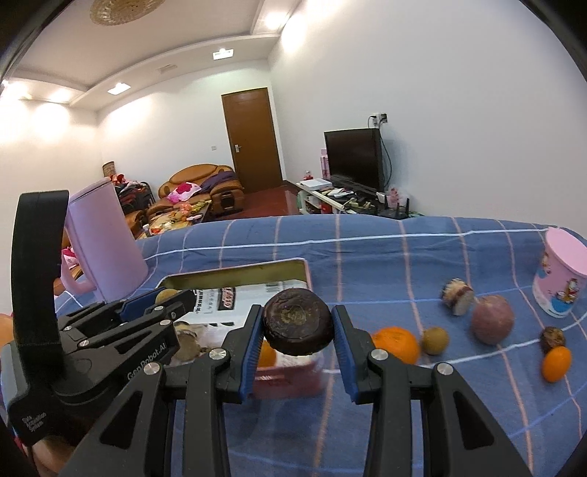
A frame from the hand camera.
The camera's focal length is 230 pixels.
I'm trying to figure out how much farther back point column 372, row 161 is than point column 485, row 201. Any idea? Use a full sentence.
Seen from the camera, point column 372, row 161 lies further off than point column 485, row 201 by about 0.60 m.
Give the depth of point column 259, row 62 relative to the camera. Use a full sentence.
Seen from the camera, point column 259, row 62 lies at a depth of 3.16 m.
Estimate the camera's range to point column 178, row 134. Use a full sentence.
In this image, the depth of point column 178, row 134 is roughly 3.30 m.
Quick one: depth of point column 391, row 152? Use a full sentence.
From the lens, point column 391, row 152 is about 1.36 m away.
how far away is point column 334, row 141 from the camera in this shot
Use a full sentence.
Relative to the camera, point column 334, row 141 sits at a depth of 1.75 m.
